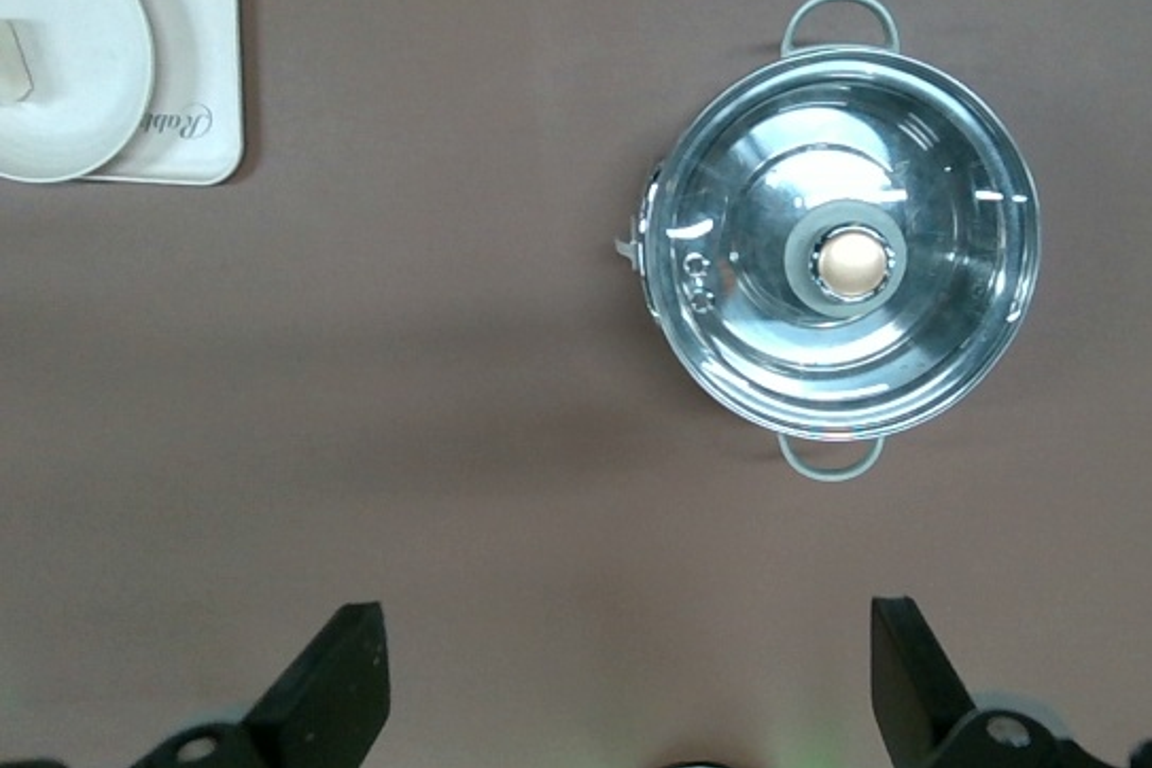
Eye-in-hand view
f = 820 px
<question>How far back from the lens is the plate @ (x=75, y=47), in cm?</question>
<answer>~62.9 centimeters.</answer>
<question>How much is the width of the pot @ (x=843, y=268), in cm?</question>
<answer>~24.2 centimeters.</answer>
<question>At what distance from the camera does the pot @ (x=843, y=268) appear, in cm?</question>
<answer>~46.5 centimeters.</answer>
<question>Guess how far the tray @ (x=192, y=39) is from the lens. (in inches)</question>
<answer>~24.6 inches.</answer>
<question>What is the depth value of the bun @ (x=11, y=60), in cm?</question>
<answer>~63.1 centimeters.</answer>
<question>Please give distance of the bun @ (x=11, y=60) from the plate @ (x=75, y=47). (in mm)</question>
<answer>~51 millimeters.</answer>
